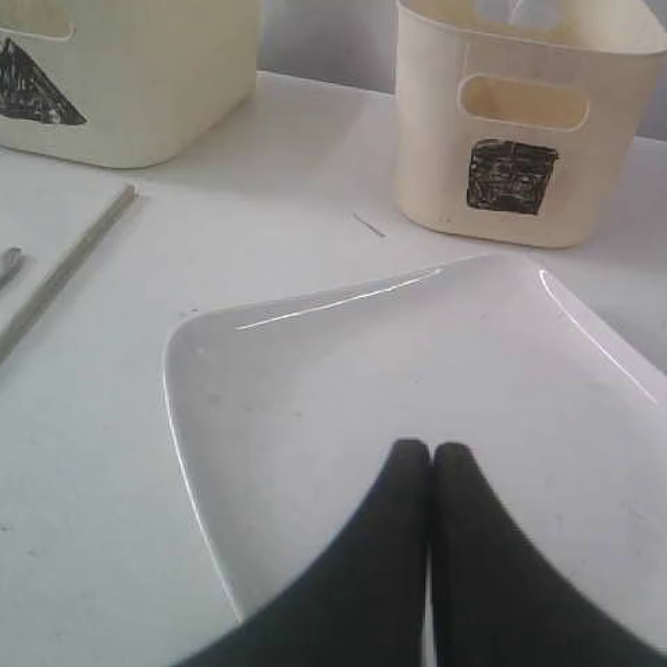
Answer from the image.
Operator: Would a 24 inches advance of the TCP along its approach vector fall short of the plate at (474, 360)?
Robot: No
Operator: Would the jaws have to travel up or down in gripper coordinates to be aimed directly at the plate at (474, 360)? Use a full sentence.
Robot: In the gripper's own frame, the vertical direction toward the plate at (474, 360) is down.
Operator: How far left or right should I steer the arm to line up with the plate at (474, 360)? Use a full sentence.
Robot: The left-right offset of the plate at (474, 360) with respect to the end effector is 0.025 metres right.
